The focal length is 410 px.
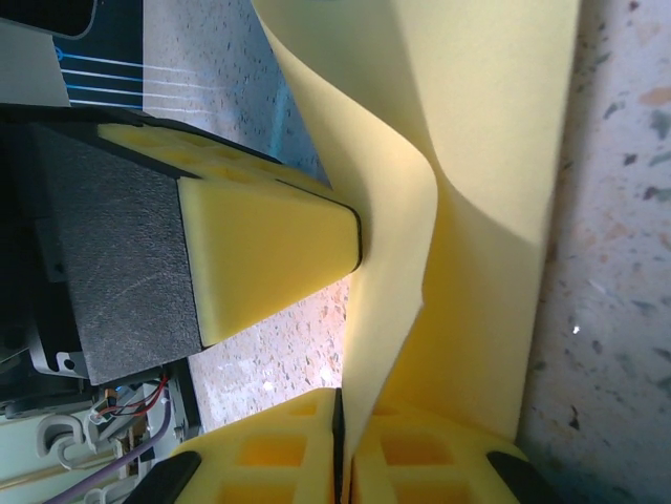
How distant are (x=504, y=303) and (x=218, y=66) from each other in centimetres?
19.1

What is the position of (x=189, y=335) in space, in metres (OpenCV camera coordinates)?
(-0.030, 0.016, 0.083)

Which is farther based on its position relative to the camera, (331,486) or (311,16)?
(311,16)

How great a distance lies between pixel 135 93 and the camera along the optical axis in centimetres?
48.3

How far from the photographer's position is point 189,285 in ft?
0.261

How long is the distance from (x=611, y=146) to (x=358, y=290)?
0.062m

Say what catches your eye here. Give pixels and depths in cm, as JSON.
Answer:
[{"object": "paper", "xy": [471, 159], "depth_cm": 6.9}]

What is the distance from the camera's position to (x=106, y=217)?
7.9cm

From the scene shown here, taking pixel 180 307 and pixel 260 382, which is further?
pixel 260 382

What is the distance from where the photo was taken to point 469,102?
0.068 metres

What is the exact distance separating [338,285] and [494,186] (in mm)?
60

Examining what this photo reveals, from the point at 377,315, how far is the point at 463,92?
0.046m

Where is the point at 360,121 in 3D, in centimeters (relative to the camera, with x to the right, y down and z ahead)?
(0.5, -3.1, 9.3)

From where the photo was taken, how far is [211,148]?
4.30 inches

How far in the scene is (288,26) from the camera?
0.121 meters

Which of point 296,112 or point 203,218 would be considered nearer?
point 203,218

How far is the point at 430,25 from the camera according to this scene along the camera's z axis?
2.92 inches

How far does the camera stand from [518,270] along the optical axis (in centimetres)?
6.4
